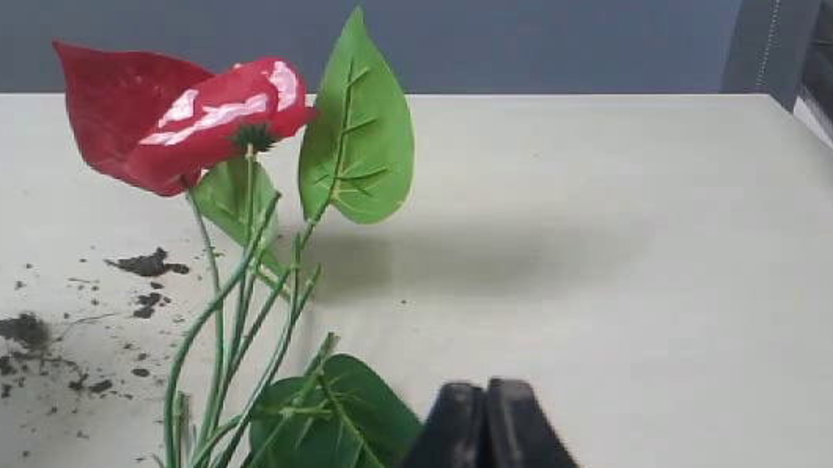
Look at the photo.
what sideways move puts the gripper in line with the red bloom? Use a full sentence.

For the fingers to line up with the red bloom, the hand should shift 17.8 centimetres left.

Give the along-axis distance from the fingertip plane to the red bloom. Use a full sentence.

The axial distance from the jaws to the red bloom is 32.0 centimetres.

